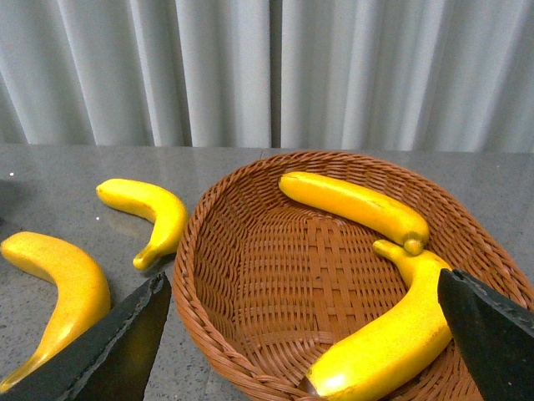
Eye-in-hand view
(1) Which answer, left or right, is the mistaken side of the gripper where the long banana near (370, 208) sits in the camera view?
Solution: Left
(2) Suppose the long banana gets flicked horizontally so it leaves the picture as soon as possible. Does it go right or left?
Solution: Right
